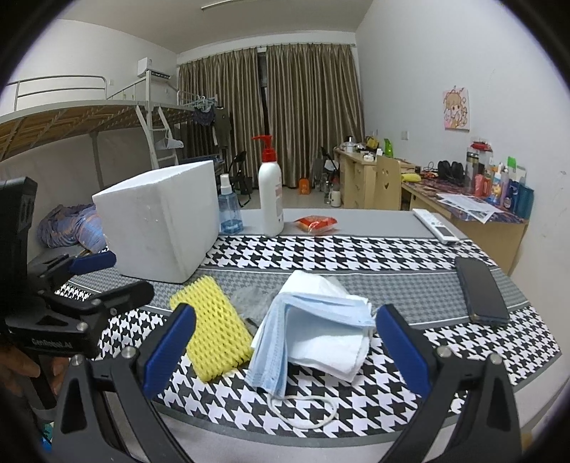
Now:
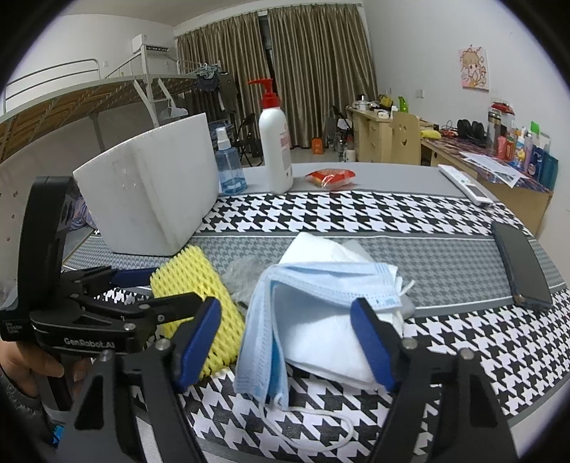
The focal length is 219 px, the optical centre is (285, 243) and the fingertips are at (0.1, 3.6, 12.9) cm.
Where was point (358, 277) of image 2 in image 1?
[341, 306]
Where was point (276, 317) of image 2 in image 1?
[286, 329]
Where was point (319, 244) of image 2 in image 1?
[310, 278]
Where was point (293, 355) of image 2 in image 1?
[297, 357]
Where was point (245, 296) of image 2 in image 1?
[249, 316]
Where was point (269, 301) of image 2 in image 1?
[283, 318]
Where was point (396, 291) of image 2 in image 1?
[370, 315]
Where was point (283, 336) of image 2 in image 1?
[290, 343]
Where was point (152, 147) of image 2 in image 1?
[174, 189]
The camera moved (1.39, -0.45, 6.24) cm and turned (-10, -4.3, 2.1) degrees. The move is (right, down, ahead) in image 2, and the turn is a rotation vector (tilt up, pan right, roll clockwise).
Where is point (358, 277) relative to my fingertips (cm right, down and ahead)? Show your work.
Same point in image 1: (341, 306)
Lens distortion: too large to triangulate
Depth ≈ 13.6 cm
Right of the camera ≈ 4.7 cm
Down from the camera ≈ 2.2 cm
From the fingertips = (right, down, depth) - fingertips = (4.7, 2.2, 13.6) - (0.1, 3.6, 12.9) = (4.6, -1.4, 0.7) cm
If I closed now, would that point be between the fingertips? maybe
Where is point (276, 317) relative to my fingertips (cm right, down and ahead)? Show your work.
Same point in image 1: (286, 329)
Lens distortion: small
With the camera's turn undone = (286, 329) rotated by (10, 4.3, -2.1) degrees = (304, 287)
Disparity in y = 287 - 317 = -30 px
Pixels from centre = 287 - 243 = 44 px
Depth = (focal length * move down - pixels from centre * move ahead) / disparity = (219 * (-0.45) - 44 * 6.24) / (-30) = (-98.55 - 274.56) / (-30) = -373.11 / (-30) = 12.4 cm
Right of the camera ≈ -0.5 cm
Down from the camera ≈ 4.4 cm
From the fingertips = (right, down, depth) - fingertips = (-0.5, 4.4, 12.4) - (0.1, 3.6, 12.9) = (-0.6, 0.8, -0.5) cm
If I closed now, would that point be between the fingertips? yes
